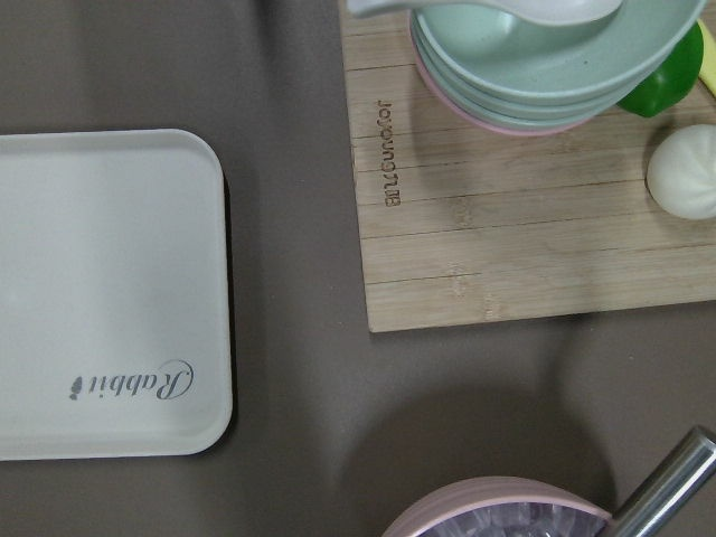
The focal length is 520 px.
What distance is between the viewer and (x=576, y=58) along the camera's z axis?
0.923ft

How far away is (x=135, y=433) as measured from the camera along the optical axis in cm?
36.7

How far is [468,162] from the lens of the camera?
13.65 inches

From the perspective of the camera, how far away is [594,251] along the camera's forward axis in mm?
349

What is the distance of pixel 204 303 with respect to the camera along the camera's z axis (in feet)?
1.197

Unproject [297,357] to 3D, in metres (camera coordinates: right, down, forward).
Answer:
(-0.044, 0.064, 0.366)

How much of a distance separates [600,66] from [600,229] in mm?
118

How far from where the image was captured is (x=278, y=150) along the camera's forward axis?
1.188ft

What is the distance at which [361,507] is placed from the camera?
1.210ft

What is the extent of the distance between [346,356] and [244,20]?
9.65 inches

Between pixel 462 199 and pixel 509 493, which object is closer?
pixel 509 493

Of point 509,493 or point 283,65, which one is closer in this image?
point 509,493

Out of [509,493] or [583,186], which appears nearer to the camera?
[509,493]

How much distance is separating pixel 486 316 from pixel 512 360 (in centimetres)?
4.4

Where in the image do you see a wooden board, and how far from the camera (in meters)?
(503, 212), 0.348 meters

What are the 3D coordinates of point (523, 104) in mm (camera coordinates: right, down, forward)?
(77, -76, 243)

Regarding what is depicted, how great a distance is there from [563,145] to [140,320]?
1.033 ft

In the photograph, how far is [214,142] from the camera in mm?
362
